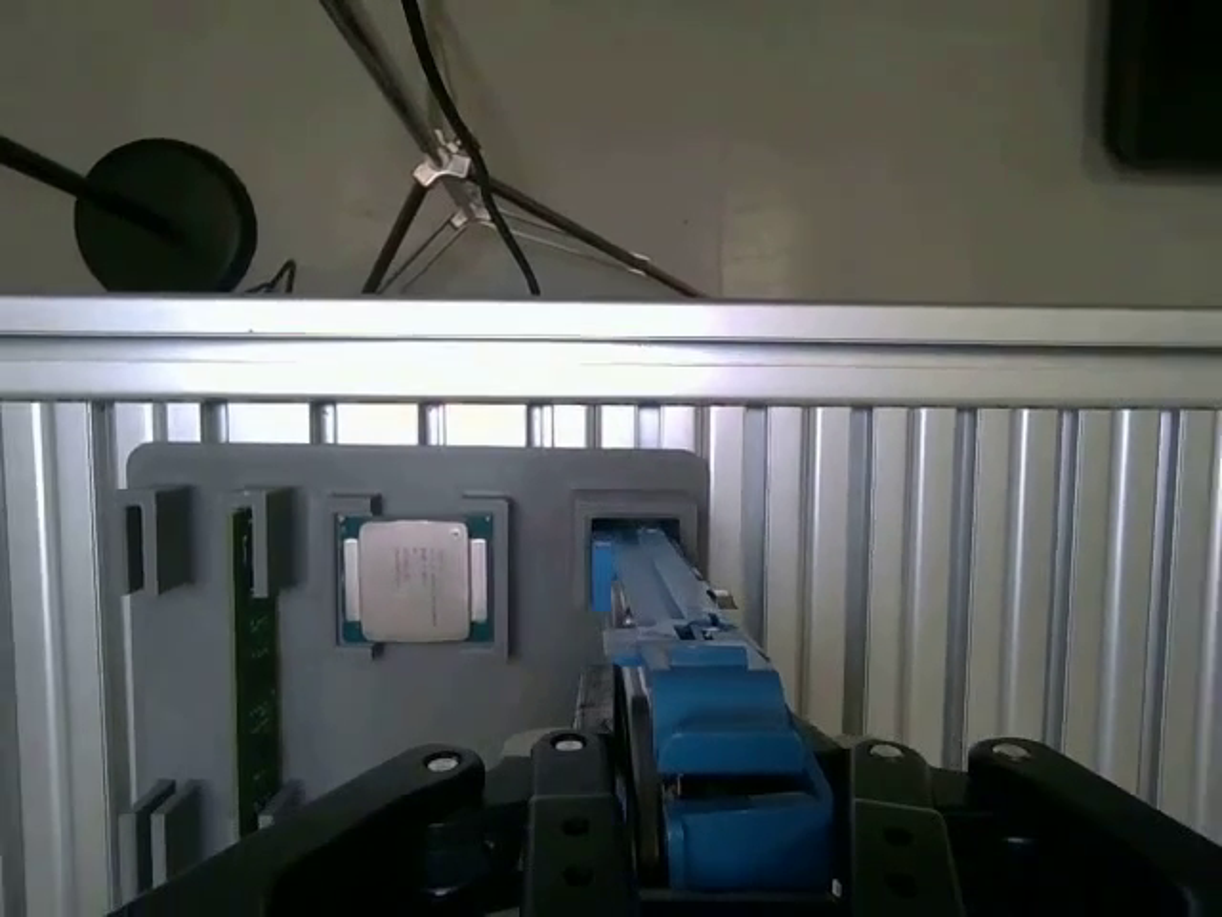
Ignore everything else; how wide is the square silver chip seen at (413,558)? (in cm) About 3.8 centimetres.
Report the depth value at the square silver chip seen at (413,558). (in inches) Depth: 10.4 inches.
